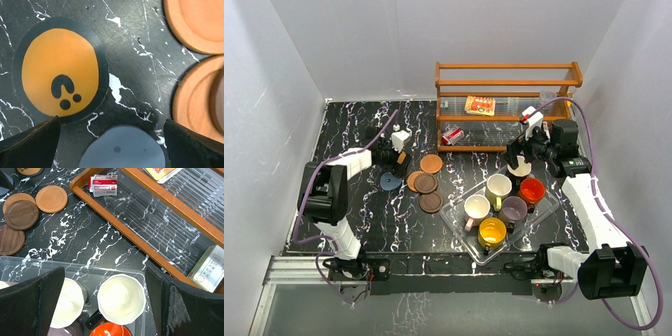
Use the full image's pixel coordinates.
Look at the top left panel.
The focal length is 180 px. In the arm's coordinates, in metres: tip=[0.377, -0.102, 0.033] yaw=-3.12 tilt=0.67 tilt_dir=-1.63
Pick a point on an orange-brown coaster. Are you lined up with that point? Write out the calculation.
Orange-brown coaster: pixel (195, 105)
Going straight down, the gripper lands at: (110, 119)
Gap right in the picture ≈ 0.074 m
Gap up in the picture ≈ 0.013 m
Picture right, in the arm's axes = (cos(yaw), sin(yaw)) = (cos(-3.12), sin(-3.12)) = (-1.000, -0.022)
Picture up, in the arm's axes = (-sin(yaw), cos(yaw)) = (0.022, -1.000)
Move = gap right * picture right + gap up * picture up = 0.074 * (-1.000, -0.022) + 0.013 * (0.022, -1.000) = (-0.074, -0.015) m
Target = tip + move = (0.377, -0.102) + (-0.074, -0.015) = (0.303, -0.117) m
Length of the move = sqrt((-0.074)^2 + (-0.015)^2) = 0.076 m
Lined up (within 0.02 m)? 0.076 >= 0.02, so no
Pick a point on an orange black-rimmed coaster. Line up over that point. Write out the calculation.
Orange black-rimmed coaster: pixel (58, 75)
Going straight down, the gripper lands at: (110, 119)
Gap right in the picture ≈ -0.044 m
Gap up in the picture ≈ 0.040 m
Picture right, in the arm's axes = (cos(yaw), sin(yaw)) = (cos(-3.12), sin(-3.12)) = (-1.000, -0.022)
Picture up, in the arm's axes = (-sin(yaw), cos(yaw)) = (0.022, -1.000)
Move = gap right * picture right + gap up * picture up = -0.044 * (-1.000, -0.022) + 0.040 * (0.022, -1.000) = (0.045, -0.039) m
Target = tip + move = (0.377, -0.102) + (0.045, -0.039) = (0.422, -0.141) m
Length of the move = sqrt(0.045^2 + (-0.039)^2) = 0.060 m
Lined up already (within 0.02 m)? 0.060 >= 0.02, so no
